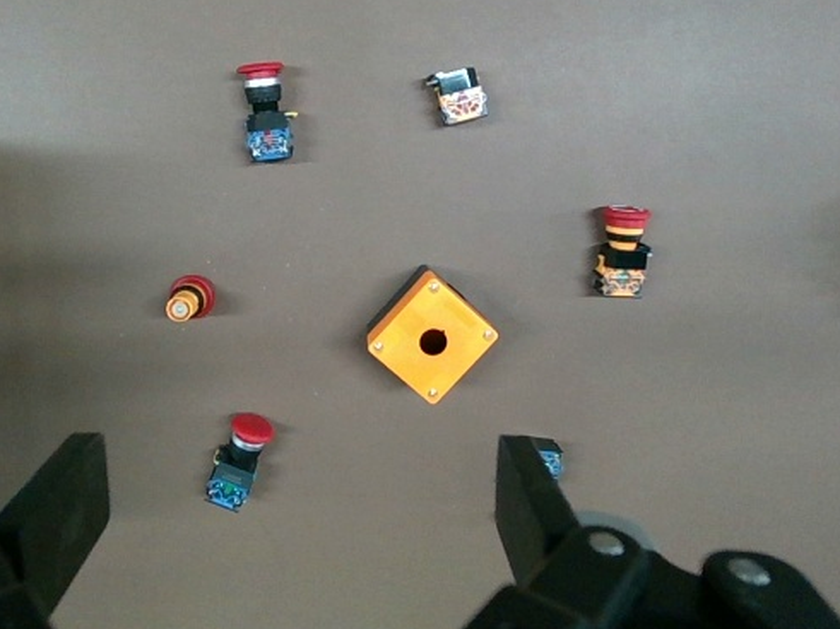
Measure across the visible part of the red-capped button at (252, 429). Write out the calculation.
Real size ≈ 3.8 cm
Edge pixels: (231, 429), (274, 429)
Apparent size = 274 - 231 = 43 px
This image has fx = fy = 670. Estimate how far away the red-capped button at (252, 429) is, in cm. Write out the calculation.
Distance from the camera = focal length · real size / apparent size = 670 · 3.8 / 43 = 59.2 cm
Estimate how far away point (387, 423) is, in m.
0.593
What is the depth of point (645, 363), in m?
0.589
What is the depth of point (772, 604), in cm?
9.0
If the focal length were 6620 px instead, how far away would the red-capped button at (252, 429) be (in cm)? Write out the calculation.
Distance from the camera = focal length · real size / apparent size = 6620 · 3.8 / 43 = 585.0 cm
